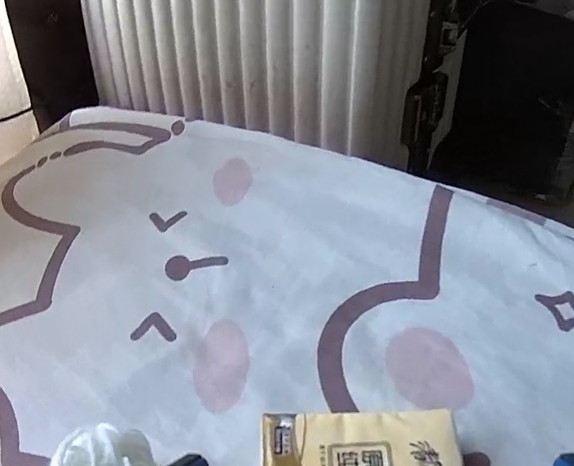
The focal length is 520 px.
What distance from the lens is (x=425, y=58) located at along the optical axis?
429mm

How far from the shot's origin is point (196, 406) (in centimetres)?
22.5

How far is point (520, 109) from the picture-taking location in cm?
54.0

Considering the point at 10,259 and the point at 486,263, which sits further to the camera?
the point at 10,259

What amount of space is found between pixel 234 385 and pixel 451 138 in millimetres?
460

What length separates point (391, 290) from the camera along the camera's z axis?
0.891 feet

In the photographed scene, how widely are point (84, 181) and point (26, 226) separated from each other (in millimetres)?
56

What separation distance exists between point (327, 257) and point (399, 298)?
0.048m

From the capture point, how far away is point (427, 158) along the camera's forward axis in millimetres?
532

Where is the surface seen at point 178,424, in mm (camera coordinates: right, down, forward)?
(-50, 82, 218)

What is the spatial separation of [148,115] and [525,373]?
1.180 feet

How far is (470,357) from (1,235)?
32.6cm

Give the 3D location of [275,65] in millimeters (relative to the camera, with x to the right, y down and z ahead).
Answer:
(-13, -134, 406)

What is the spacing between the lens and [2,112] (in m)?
0.452

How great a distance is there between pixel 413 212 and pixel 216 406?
0.537 feet

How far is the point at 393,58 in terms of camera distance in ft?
1.260

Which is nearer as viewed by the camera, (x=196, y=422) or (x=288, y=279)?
(x=196, y=422)

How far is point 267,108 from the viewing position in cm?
43.7

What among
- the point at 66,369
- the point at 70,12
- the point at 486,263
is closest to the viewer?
the point at 66,369

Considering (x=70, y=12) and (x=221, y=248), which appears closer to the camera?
(x=221, y=248)

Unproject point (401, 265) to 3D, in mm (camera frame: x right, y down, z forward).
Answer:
(62, 17, 283)

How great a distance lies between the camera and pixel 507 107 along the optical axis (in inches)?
21.53

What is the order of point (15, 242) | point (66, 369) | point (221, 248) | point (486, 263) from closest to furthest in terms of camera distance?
1. point (66, 369)
2. point (486, 263)
3. point (221, 248)
4. point (15, 242)
